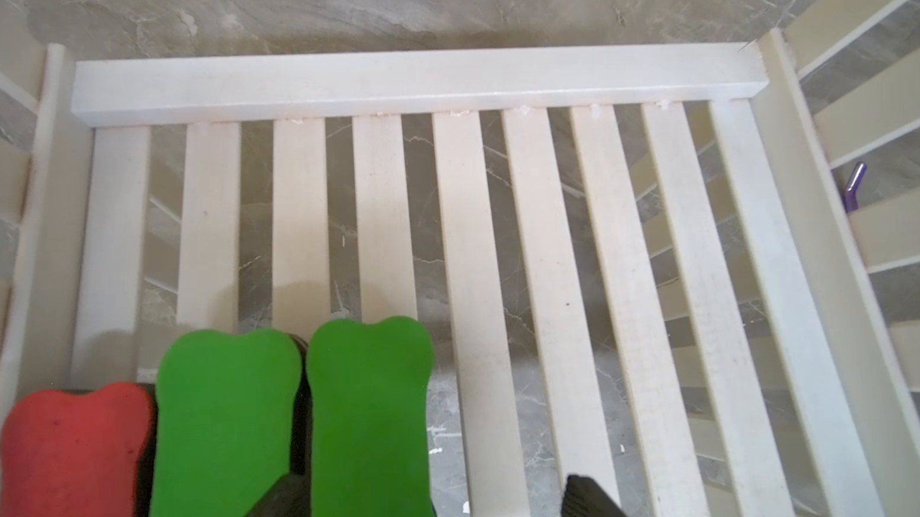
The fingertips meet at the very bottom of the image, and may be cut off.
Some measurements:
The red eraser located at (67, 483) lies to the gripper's left.
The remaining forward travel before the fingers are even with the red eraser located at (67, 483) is 0.2 inches.
